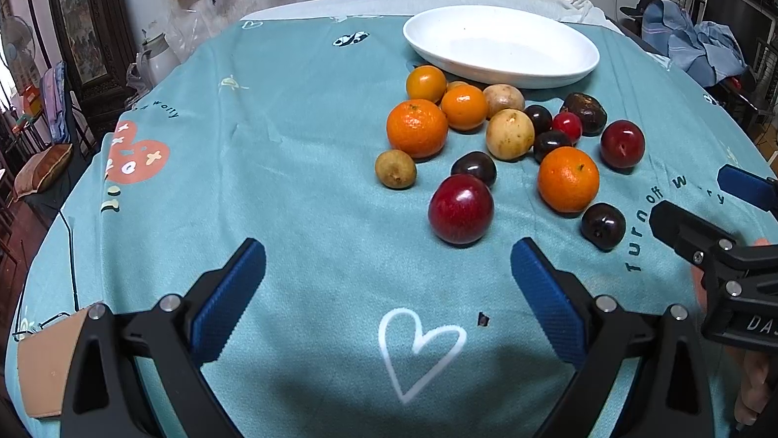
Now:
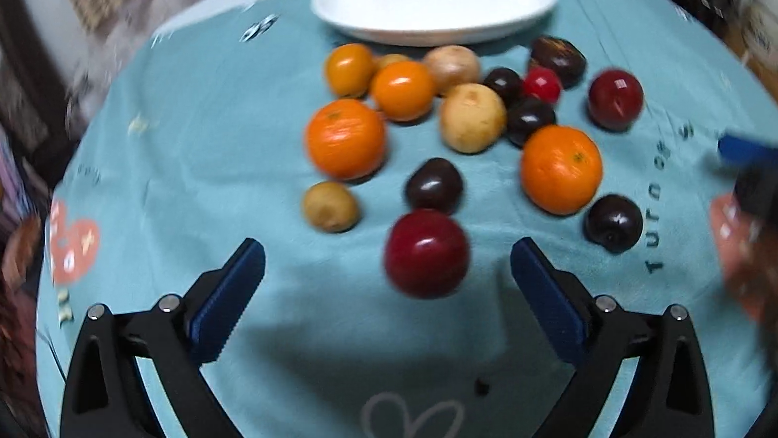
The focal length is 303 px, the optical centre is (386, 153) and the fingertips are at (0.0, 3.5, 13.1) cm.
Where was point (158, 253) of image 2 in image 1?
[234, 177]
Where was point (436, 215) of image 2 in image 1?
[476, 179]
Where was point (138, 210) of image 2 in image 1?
[222, 143]
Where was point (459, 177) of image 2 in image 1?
[494, 168]
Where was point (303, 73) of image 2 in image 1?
[384, 82]
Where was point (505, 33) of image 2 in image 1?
[548, 84]
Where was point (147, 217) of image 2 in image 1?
[231, 148]
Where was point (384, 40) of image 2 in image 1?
[455, 71]
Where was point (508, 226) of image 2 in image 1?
[522, 211]
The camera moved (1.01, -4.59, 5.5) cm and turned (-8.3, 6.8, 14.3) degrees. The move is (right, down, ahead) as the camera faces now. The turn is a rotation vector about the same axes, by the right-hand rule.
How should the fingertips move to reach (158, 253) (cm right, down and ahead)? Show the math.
Same point in image 1: (234, 177)
Lens distortion: too large to triangulate
Depth ≈ 15.0 cm
Right of the camera ≈ -15.1 cm
Down from the camera ≈ 6.6 cm
Offset = (right, down, depth) − fingertips = (-15.1, 6.6, 15.0) − (0.0, 3.5, 13.1) = (-15.1, 3.1, 1.9) cm
If I closed now, would that point be between the fingertips? no
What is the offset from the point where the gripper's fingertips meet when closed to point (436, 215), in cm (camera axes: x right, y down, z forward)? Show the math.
Same point in image 1: (476, 179)
Lens distortion: small
Without the rotation = (476, 179) rotated by (8.3, -6.8, -14.3) degrees = (437, 117)
Parallax in y = 117 − 215 = -98 px
Pixels from centre = 117 − 153 = -36 px
Depth = (focal length × move down − pixels from centre × move ahead) / parallax = (303 × (-4.59) − (-36) × 5.5) / (-98) = (-1390.77 − (-198)) / (-98) = -1192.77 / (-98) = 12.2 cm
Right of the camera = (x − centre x) × depth / focal length = (436 − 386) × 12.2 / 303 = 2.0 cm
Down from the camera = (y − centre y) × depth / focal length = (215 − 153) × 12.2 / 303 = 2.5 cm
Offset = (right, down, depth) − fingertips = (2.0, 2.5, 12.2) − (0.0, 3.5, 13.1) = (2.0, -1.0, -0.9) cm
If I closed now, would that point be between the fingertips? maybe
